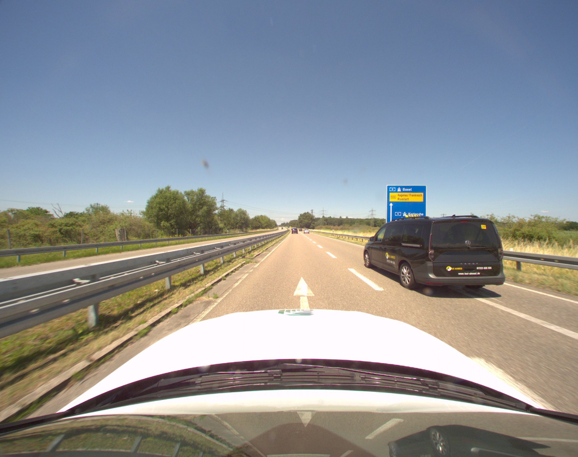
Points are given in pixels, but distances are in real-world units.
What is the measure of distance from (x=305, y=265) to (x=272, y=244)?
11227 millimetres

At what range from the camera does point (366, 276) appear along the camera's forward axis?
21.6ft

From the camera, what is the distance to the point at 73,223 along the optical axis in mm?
23090

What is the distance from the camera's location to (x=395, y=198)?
18300 mm

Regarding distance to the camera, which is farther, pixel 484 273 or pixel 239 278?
pixel 239 278

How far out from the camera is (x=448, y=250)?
4091 mm

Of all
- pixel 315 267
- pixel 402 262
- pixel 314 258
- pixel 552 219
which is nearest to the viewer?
pixel 402 262

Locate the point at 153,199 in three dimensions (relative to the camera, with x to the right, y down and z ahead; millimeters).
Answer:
(-27069, -5297, 41945)

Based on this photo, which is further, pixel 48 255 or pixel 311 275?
pixel 48 255

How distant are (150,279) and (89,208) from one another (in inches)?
1657

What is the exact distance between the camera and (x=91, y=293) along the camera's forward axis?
3.14 metres

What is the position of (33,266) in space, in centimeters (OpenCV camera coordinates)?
(-1155, 172, 962)

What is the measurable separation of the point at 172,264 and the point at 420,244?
568cm

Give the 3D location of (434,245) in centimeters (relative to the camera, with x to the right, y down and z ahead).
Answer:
(288, 36, 441)

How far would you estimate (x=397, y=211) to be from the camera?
1827 centimetres

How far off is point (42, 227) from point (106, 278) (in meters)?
28.4

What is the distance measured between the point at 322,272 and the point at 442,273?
369 cm

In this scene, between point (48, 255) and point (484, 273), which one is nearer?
point (484, 273)

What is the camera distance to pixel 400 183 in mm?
18257

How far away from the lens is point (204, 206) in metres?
58.0

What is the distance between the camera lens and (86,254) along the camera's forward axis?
43.1 feet

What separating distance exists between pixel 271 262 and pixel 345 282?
436cm

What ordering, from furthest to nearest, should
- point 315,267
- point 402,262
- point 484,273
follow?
point 315,267
point 402,262
point 484,273
